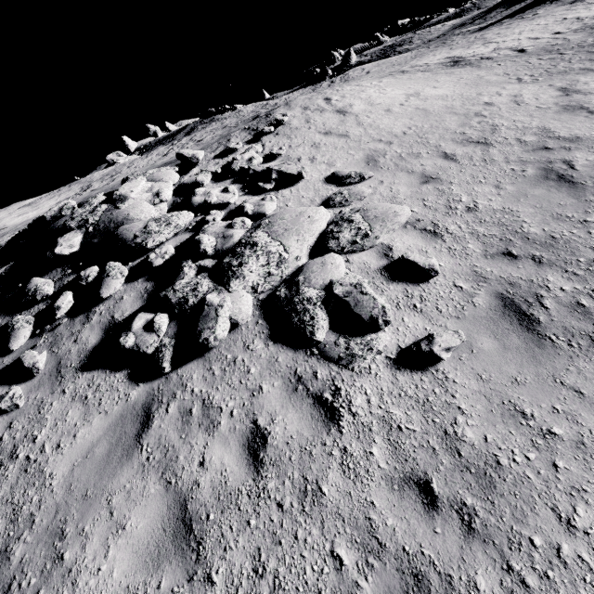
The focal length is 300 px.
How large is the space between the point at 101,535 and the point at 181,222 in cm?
627

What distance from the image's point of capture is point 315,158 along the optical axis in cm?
933

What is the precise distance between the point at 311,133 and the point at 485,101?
5974 mm

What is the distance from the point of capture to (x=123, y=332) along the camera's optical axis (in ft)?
18.6

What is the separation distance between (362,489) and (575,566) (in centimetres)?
183

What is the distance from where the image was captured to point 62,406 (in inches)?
204

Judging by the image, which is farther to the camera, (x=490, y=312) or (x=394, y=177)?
(x=394, y=177)

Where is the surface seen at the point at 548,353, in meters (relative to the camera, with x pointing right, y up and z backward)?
(3.24, -0.72, -3.82)

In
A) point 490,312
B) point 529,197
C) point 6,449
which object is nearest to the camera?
point 490,312

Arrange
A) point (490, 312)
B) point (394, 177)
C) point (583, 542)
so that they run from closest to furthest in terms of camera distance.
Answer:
point (583, 542), point (490, 312), point (394, 177)

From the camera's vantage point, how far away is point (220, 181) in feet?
30.7

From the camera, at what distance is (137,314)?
20.4 feet

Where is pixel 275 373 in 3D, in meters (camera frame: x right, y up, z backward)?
(-0.33, -1.17, -4.54)

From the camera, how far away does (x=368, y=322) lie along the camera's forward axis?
15.0 feet

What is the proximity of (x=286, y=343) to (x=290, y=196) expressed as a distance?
4.66m

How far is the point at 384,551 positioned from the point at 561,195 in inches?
272

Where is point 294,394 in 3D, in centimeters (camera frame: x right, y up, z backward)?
(-3, -140, -424)

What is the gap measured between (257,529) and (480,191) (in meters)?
7.45

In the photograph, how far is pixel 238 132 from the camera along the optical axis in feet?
41.0

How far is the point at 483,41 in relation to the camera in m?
22.5

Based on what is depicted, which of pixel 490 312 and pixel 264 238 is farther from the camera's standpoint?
pixel 264 238

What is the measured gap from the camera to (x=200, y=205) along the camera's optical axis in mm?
7992

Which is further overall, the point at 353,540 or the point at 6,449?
the point at 6,449
